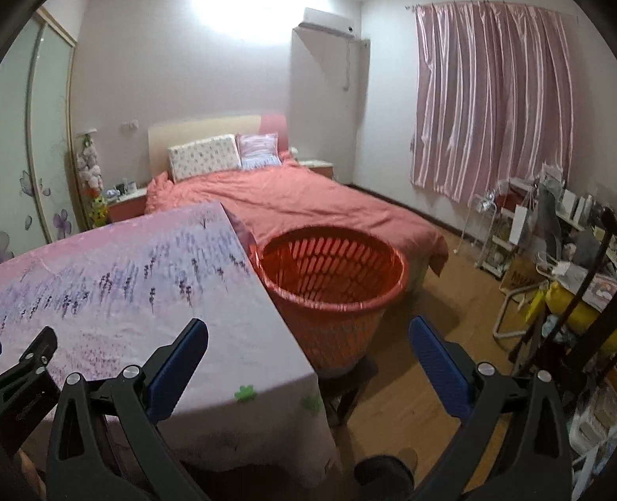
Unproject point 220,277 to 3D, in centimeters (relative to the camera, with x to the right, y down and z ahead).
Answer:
(-13.7, 4.2, 36.1)

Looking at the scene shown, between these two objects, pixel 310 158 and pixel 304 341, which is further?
pixel 310 158

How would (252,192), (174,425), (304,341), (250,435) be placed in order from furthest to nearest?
(252,192) > (304,341) > (250,435) > (174,425)

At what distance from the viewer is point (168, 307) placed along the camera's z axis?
292 millimetres

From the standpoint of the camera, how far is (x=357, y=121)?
3.054 m

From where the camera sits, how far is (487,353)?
3.263ft

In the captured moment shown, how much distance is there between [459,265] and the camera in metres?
1.773

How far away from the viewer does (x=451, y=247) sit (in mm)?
2043

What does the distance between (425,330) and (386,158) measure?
318.0 centimetres

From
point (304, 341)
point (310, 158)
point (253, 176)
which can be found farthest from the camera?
point (310, 158)

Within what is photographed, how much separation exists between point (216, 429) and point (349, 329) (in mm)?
236

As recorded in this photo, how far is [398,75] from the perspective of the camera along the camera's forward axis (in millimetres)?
2273

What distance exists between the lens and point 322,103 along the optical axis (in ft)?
8.753

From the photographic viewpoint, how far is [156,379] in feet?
0.200

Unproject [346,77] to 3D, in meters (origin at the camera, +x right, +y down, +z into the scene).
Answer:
(0.514, -2.328, 2.650)

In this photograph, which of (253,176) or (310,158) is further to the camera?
(310,158)

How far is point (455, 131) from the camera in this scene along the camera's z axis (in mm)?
1903

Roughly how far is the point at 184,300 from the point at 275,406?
0.631 ft

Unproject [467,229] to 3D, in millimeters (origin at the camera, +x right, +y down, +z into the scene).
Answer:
(1633, -219, 2116)

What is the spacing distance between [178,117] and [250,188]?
4.077 feet

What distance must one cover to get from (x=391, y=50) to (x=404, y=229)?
2687 millimetres

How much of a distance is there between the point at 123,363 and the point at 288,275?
1.301ft
